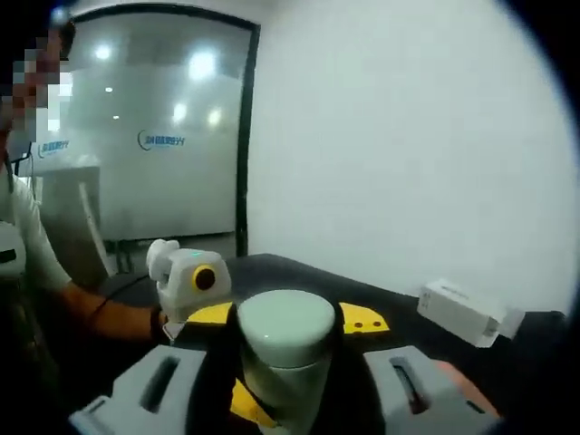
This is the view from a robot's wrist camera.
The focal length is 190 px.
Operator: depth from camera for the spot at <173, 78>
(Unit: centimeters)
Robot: It's about 65 cm away.
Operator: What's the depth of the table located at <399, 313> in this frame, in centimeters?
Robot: The depth is 32 cm.
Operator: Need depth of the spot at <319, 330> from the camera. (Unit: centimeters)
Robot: It's about 8 cm away.
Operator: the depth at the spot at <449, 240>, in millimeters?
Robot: The camera is 321 mm from the spot at <449, 240>.
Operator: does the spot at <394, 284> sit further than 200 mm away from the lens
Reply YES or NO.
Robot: YES.
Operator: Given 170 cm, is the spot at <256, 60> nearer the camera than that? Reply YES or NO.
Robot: YES.
